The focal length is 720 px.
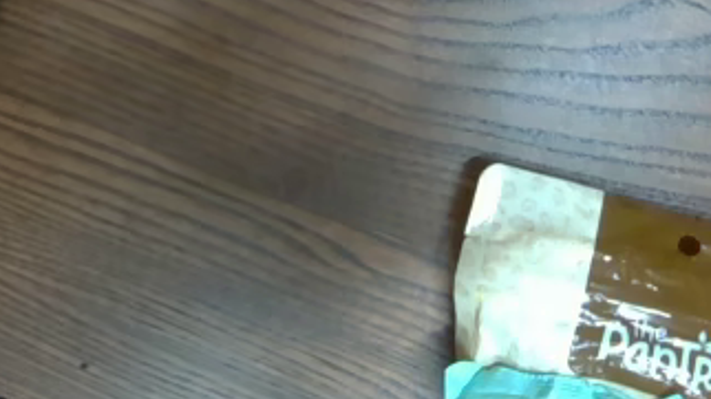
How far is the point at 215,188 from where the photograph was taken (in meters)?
0.278

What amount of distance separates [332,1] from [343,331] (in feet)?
0.421

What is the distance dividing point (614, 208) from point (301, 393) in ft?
0.466

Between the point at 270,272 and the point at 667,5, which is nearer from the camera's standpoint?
the point at 667,5

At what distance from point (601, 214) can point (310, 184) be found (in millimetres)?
106

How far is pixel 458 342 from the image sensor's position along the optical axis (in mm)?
267

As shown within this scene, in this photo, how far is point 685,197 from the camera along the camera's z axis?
269 mm

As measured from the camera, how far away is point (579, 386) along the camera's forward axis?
0.248 metres

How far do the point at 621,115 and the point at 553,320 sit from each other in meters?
0.080

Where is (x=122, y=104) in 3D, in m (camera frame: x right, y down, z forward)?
(-0.089, -0.037, 0.273)

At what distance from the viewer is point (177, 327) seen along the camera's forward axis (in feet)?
0.954

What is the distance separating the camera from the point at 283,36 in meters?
0.264

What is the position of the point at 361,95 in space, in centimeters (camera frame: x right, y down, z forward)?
(0.2, -3.9, 26.7)

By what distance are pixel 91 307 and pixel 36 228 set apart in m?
0.039

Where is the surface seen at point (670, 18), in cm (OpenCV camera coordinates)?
(11.3, -6.5, 25.6)

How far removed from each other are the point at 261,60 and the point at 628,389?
0.173 metres

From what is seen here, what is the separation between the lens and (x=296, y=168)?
0.274 metres

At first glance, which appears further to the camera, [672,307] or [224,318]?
[224,318]

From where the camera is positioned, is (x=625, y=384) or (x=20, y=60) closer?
(x=625, y=384)

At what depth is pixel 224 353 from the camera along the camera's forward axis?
0.292 metres

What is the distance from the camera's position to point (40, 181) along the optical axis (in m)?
0.281
